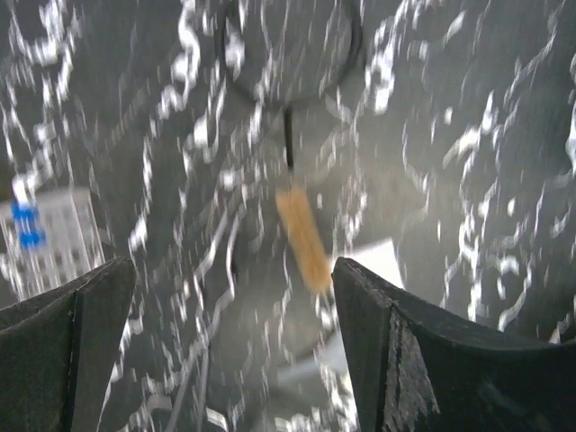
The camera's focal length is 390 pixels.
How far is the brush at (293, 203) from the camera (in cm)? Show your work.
Actual size: about 2.6 cm
Edge pixels: (277, 208), (308, 200)
Apparent size = sqrt((308 - 277)^2 + (208 - 200)^2) = 32 px
Distance = focal length * actual size / apparent size = 390 * 2.6 / 32 = 31.7 cm
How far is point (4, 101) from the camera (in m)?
0.379
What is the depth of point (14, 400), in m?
0.074
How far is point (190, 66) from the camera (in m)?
0.350
